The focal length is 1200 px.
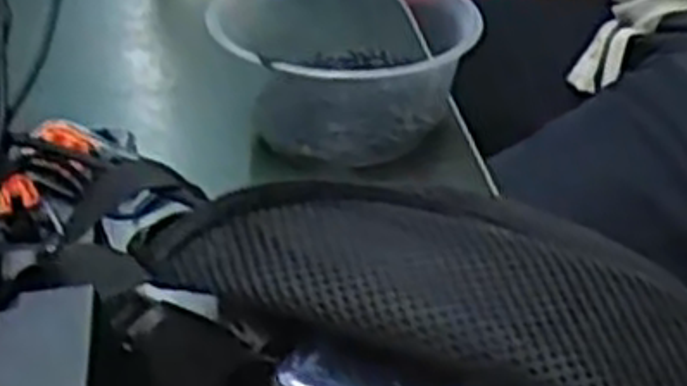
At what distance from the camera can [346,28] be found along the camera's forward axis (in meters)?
0.658

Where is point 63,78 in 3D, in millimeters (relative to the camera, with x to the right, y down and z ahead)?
(-146, -60, 638)

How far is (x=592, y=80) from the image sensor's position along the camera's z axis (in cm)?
103.2

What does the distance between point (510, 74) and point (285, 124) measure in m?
0.537

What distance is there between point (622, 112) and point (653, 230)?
0.099 meters

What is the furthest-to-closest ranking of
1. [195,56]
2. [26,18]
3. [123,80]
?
1. [195,56]
2. [123,80]
3. [26,18]

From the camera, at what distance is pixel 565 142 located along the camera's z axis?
2.682 ft

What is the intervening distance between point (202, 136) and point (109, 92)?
60mm

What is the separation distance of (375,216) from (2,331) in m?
0.133

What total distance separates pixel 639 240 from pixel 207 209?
1.407 ft

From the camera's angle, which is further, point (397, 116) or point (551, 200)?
point (551, 200)

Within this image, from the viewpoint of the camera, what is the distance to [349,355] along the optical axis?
1.285 feet

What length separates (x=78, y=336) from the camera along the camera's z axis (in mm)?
348

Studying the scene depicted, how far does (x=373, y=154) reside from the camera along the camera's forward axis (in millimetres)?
590

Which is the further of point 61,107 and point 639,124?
point 639,124

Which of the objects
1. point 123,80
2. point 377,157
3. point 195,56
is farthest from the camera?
point 195,56

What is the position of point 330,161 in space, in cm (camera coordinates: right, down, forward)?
(-0.6, -1.6, 59.5)

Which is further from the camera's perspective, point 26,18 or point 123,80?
point 123,80

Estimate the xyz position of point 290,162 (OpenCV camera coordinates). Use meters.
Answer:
(-0.026, -0.015, 0.595)

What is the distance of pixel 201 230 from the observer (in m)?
0.417

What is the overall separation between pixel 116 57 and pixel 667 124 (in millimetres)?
367

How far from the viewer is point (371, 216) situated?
1.380 ft

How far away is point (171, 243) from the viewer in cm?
41.4
